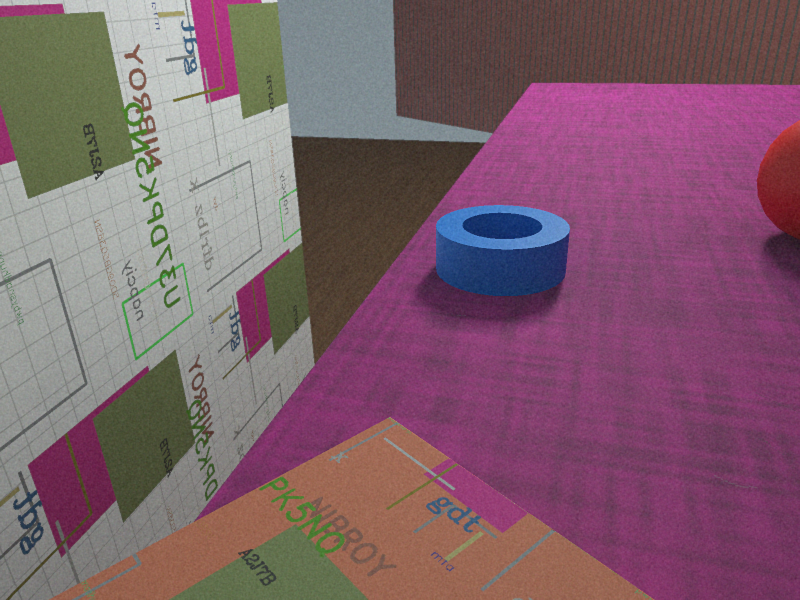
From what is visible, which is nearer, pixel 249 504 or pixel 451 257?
pixel 249 504

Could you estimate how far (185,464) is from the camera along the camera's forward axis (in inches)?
28.77

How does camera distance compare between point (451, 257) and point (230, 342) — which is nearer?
point (451, 257)

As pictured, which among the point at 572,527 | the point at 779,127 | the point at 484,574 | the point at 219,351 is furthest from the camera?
the point at 219,351

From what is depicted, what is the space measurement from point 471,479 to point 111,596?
5.7 centimetres

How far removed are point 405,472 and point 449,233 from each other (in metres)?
0.151

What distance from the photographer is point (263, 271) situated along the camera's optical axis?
86.6cm

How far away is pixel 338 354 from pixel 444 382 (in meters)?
0.038

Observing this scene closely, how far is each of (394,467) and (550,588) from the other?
0.034 m

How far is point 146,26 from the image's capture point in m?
0.596

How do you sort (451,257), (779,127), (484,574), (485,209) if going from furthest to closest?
(779,127) > (485,209) > (451,257) > (484,574)

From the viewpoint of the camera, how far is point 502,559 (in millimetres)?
93

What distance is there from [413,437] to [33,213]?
48.3 centimetres

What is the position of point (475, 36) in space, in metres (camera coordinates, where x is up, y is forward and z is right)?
(1.941, 4.678, 0.556)

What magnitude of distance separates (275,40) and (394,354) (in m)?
0.743

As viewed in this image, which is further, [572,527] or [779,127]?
[779,127]

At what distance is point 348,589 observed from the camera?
0.089 meters

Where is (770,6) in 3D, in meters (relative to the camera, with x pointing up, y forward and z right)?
(1.471, 3.182, 1.856)

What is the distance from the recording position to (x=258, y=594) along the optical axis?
89mm

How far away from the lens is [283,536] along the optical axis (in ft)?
0.321

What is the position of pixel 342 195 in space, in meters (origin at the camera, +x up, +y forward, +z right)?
(0.570, 3.467, -0.314)

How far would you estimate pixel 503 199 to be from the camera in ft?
1.150

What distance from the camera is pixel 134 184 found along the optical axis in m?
0.602
